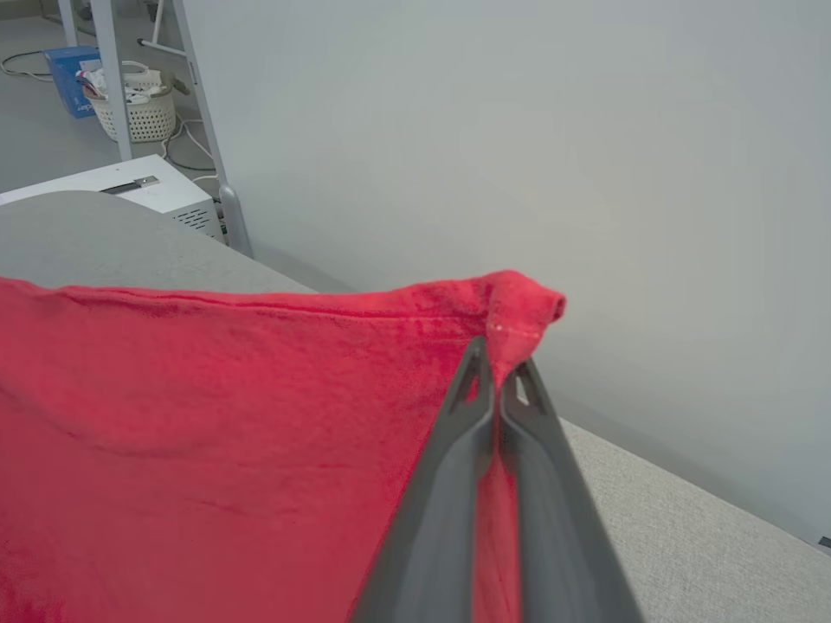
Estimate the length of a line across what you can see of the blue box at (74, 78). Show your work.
Physical span ≈ 22.7 cm
Edges: (71, 47), (79, 117)
Span in the image = sqrt((79 - 71)^2 + (117 - 47)^2) = 70 px
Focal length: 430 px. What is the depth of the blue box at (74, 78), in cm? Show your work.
Distance = focal length * physical span / span in the image = 430 * 22.7 / 70 = 139.4 cm
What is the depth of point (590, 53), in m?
0.376
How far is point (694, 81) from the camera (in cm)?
34.8
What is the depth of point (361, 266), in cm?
72.9
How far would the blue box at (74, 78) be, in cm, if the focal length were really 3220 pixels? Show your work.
Distance = focal length * physical span / span in the image = 3220 * 22.7 / 70 = 1044.2 cm
